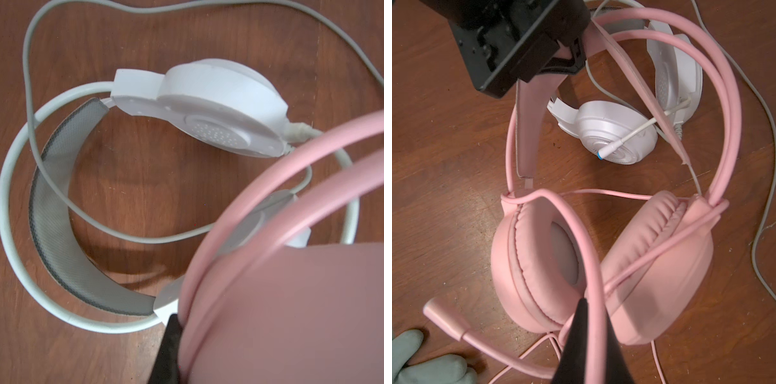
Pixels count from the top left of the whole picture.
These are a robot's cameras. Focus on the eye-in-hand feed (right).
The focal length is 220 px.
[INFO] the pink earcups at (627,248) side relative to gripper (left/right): right
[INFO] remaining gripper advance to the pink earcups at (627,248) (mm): 36
